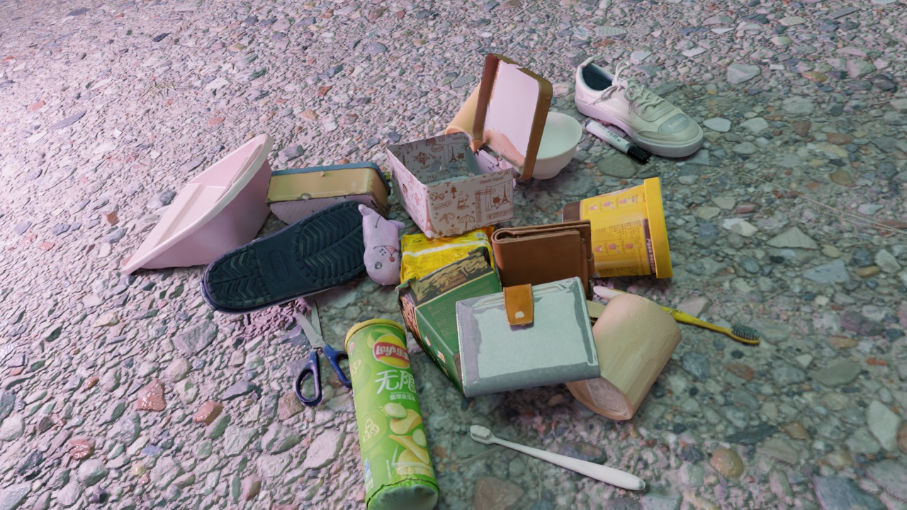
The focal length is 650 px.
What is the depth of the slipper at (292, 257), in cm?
87.4
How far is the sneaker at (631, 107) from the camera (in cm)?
98.0
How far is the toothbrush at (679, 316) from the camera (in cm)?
73.6
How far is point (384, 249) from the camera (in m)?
0.852
